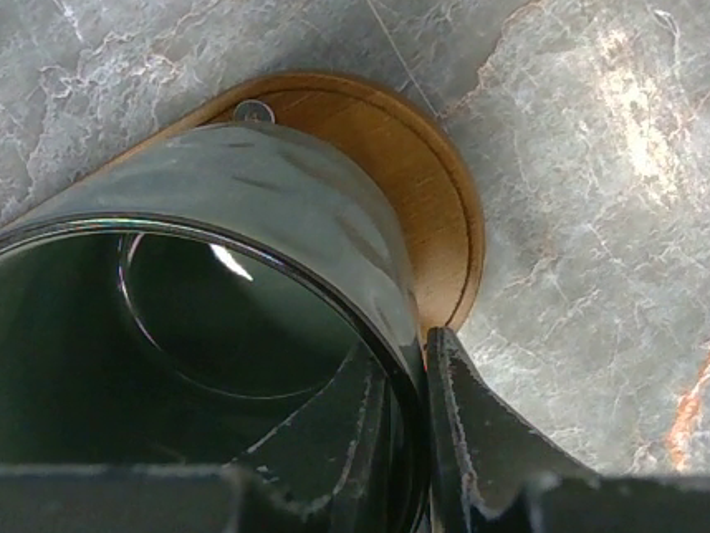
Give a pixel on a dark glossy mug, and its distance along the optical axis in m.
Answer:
(265, 194), 0.131 m

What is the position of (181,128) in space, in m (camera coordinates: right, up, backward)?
(-0.051, 0.041, -0.216)

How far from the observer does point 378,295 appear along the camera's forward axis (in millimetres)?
123

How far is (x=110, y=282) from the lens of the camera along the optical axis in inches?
6.82

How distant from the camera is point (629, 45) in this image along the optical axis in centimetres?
20.1

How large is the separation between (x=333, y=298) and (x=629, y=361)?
162 mm

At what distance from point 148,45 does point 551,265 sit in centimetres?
14.6

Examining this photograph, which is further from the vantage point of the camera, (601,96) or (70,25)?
(70,25)

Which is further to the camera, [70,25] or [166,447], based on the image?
[70,25]

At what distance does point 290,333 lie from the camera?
0.183 meters

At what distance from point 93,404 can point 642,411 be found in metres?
0.178

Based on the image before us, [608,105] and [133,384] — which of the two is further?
[608,105]

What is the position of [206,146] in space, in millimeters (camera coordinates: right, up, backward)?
(-31, 26, -156)

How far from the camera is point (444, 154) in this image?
0.642 feet

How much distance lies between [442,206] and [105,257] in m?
0.089

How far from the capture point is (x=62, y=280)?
15.7cm

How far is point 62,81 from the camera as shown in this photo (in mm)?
238

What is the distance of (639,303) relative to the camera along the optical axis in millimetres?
228
